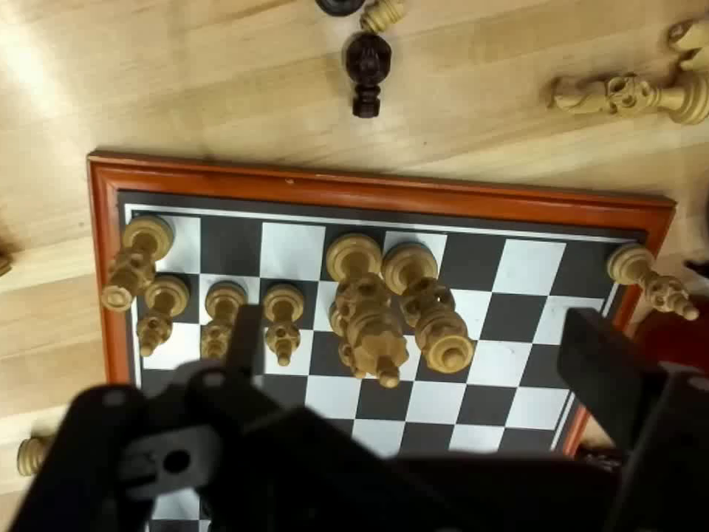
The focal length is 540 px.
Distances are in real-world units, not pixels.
the spot at pixel [213, 394] / the spot at pixel [310, 110] distance ... 0.252m
the spot at pixel [545, 440] distance from lens ... 0.445m
farther of the spot at pixel [135, 360] and the spot at pixel [213, 394] ... The spot at pixel [135, 360]
more distant of the spot at pixel [383, 311] / the spot at pixel [310, 110] ... The spot at pixel [310, 110]
camera-to-spot at pixel [65, 97] distance ... 0.309m
lens-to-spot at pixel [216, 140] distance ... 0.329m
